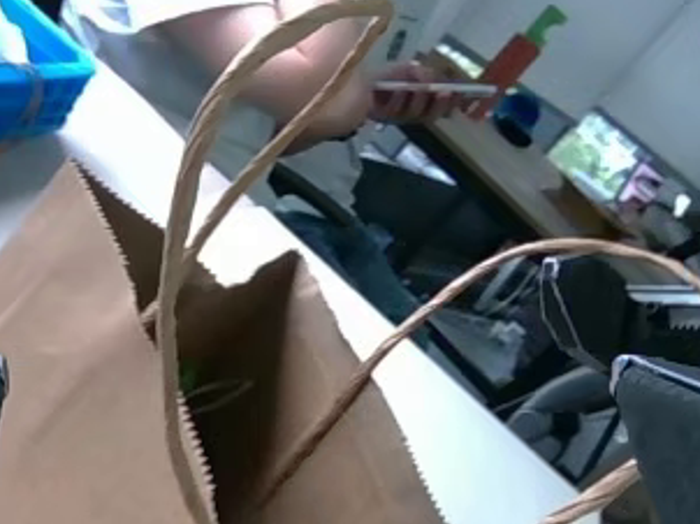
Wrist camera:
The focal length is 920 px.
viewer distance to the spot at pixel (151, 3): 35 inches.
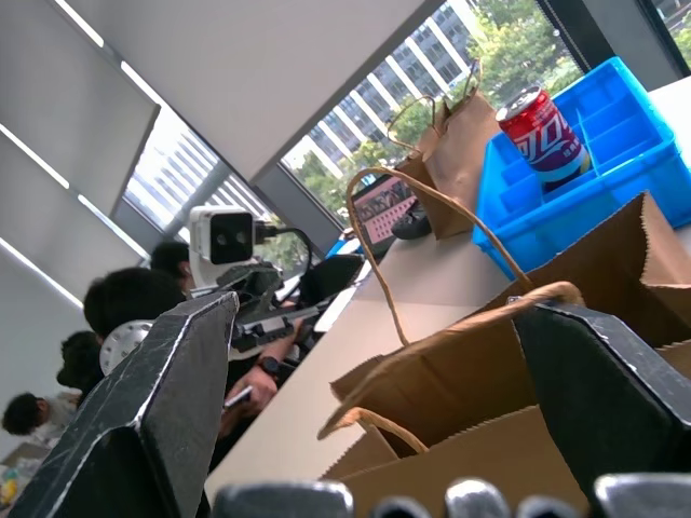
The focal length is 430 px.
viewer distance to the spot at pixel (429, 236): 30 inches.
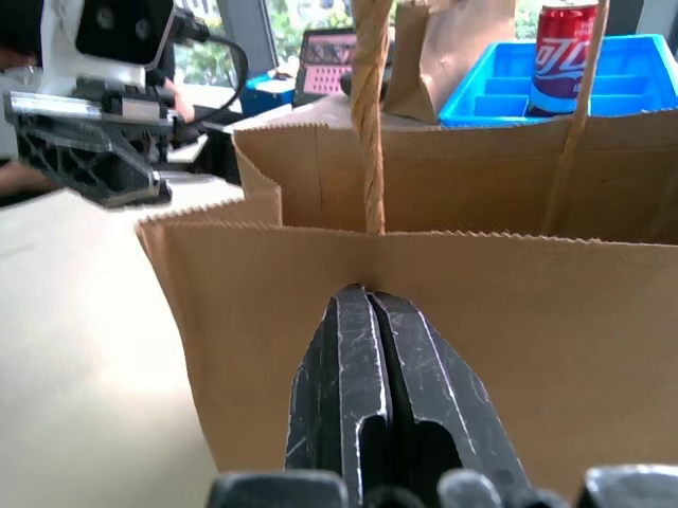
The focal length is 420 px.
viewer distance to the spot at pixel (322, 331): 3 inches.
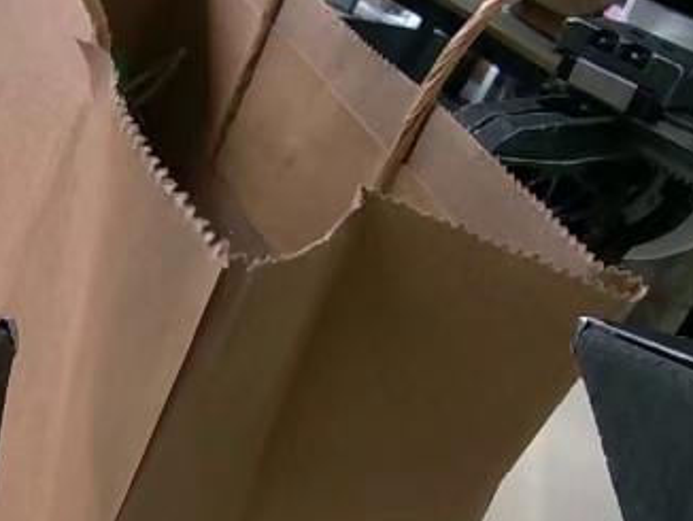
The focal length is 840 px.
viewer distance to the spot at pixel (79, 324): 5 inches.
